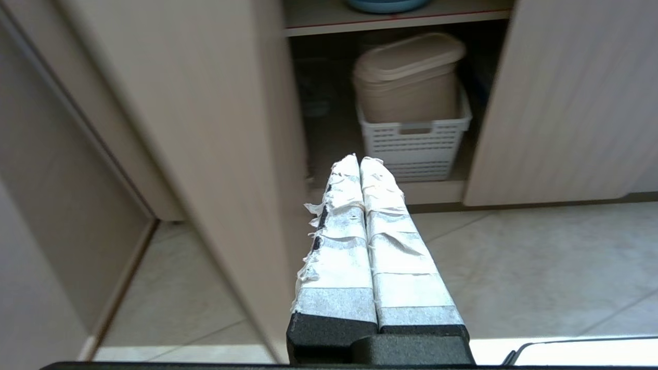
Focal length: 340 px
Is pixel (136, 228) nearer than 120 cm to the camera or not? Answer yes or no. Yes.
What is the depth value of pixel (618, 305)? In centimeters, please. Number only. 71.3
Give an estimate of the distance between pixel (39, 90) and pixel (367, 143). In centimeters, please. Number only. 68.7
How far into the scene is pixel (367, 143), counting from the camera? In centimeters, please. Number only. 85.0
How much distance separates the camera from pixel (39, 90)? In centimeters, please. Number only. 64.3
pixel (322, 100) further from lens than pixel (616, 90)
Answer yes or no. Yes.
Please tell me the depth of pixel (60, 140) as seen from the camera. In centimeters, please. Number only. 68.6
